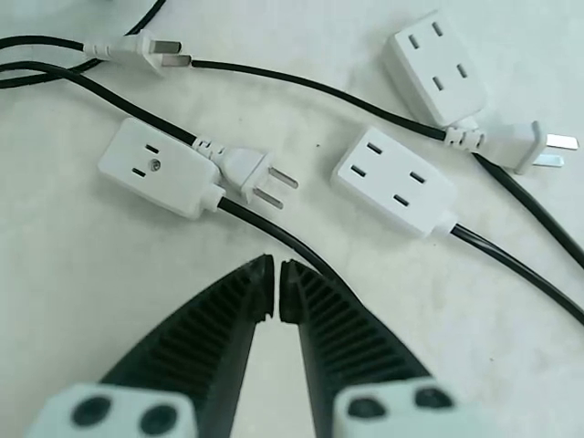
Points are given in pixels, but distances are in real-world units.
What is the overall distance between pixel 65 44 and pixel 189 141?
3.47 inches

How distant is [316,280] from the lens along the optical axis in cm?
12.3

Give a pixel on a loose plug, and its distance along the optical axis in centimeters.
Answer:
[244, 173], 19.2 centimeters

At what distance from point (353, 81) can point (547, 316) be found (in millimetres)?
141

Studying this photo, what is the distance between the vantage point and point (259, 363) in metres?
0.180

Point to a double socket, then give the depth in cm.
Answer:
(394, 182), 17.7 cm

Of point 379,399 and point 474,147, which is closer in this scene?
point 379,399

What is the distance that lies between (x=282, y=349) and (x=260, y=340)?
0.034 feet

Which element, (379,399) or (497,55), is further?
(497,55)

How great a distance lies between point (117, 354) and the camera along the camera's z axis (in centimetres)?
18.3

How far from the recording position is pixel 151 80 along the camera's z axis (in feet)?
0.694

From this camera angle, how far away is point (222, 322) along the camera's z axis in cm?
10.4

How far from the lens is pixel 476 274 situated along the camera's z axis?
186mm

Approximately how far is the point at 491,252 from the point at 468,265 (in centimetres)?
1.1

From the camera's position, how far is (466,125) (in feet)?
0.626

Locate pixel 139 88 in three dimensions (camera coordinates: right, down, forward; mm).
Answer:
(-82, -66, 211)

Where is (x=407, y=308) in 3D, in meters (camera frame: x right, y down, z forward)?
(0.048, 0.040, 0.185)

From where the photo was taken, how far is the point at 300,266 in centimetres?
13.3

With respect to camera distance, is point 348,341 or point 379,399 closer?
point 379,399
